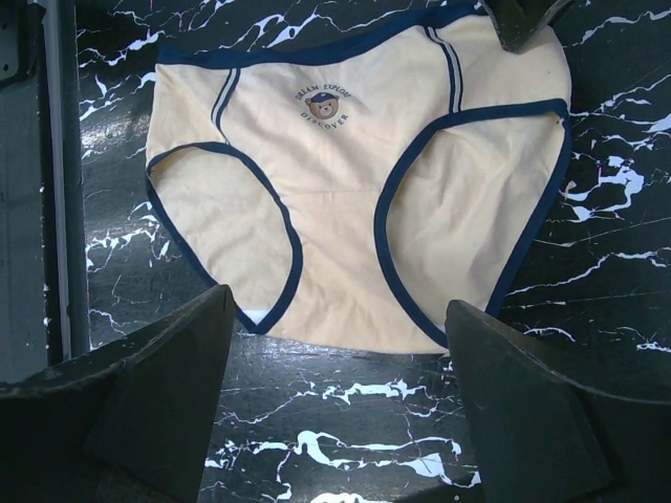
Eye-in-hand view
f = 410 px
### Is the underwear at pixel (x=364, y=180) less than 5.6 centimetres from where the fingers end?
no

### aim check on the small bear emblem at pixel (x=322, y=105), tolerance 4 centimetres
yes

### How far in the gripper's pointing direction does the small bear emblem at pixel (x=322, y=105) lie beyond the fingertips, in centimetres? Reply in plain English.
The approach depth from the fingertips to the small bear emblem at pixel (x=322, y=105) is about 17.1 centimetres.

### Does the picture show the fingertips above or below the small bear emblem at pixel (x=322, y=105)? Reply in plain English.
The fingertips appear below the small bear emblem at pixel (x=322, y=105) in the picture.

